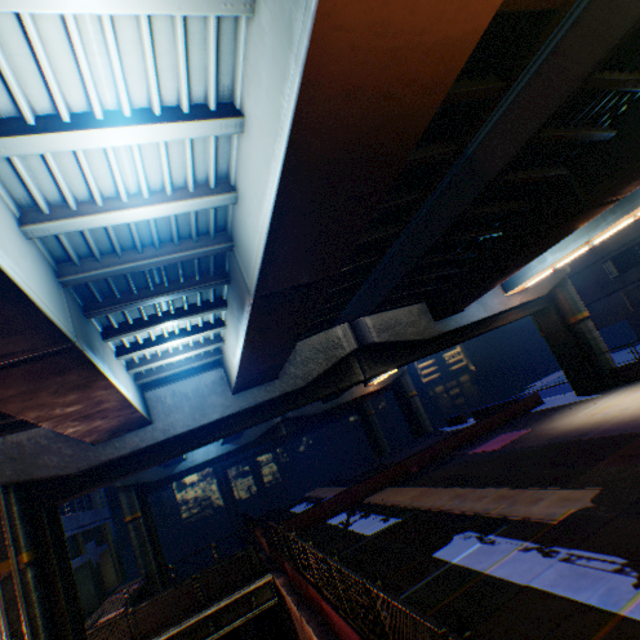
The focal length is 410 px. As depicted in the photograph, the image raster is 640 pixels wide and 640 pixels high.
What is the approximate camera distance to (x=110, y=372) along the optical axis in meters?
10.7

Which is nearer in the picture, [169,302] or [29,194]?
[29,194]

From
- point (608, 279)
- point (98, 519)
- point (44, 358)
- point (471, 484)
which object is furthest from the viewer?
point (98, 519)

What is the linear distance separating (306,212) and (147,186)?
2683mm

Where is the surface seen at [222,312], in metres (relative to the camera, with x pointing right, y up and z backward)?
(-3.09, 0.24, -13.67)

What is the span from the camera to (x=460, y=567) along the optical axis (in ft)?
34.4

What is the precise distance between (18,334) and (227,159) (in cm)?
430

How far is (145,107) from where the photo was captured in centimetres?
573

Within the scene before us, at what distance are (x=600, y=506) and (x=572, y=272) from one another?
105 feet

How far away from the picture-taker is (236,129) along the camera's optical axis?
6134 mm

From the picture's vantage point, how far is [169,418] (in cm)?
1762

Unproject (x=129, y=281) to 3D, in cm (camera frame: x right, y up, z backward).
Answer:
(-418, 85, -956)

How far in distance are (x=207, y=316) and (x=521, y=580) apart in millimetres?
10928

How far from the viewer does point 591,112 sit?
10.4 metres

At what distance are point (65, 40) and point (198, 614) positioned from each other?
2026cm

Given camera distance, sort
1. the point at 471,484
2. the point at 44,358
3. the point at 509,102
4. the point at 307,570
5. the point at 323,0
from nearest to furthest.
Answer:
the point at 323,0, the point at 44,358, the point at 509,102, the point at 307,570, the point at 471,484

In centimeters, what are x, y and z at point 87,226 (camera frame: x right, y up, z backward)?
(-370, 151, -695)

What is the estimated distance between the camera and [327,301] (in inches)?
676

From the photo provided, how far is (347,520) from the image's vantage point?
70.6ft

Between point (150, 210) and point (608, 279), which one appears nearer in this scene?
point (150, 210)

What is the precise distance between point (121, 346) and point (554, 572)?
12636mm

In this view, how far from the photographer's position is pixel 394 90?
4.73 metres

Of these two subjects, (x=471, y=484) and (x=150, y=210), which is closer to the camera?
(x=150, y=210)
